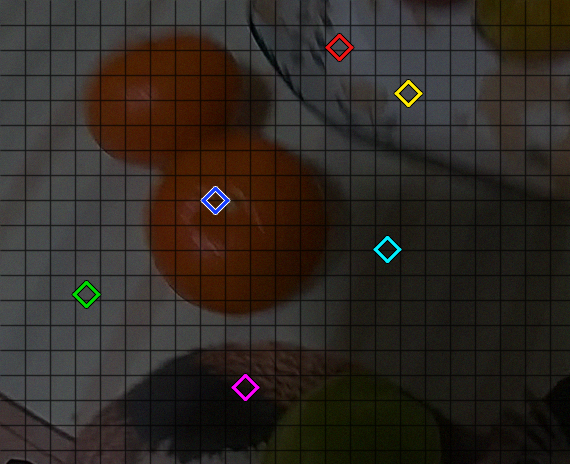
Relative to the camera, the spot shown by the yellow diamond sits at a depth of 23.8 centimetres.
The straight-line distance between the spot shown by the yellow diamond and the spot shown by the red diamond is 3.9 centimetres.
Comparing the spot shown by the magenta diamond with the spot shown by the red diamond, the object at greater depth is the spot shown by the red diamond.
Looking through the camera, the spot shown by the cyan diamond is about 22.0 centimetres away.
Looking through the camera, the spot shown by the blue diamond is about 17.4 centimetres away.
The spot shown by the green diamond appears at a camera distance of 21.5 centimetres.
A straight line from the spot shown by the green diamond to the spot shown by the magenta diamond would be 7.7 centimetres long.
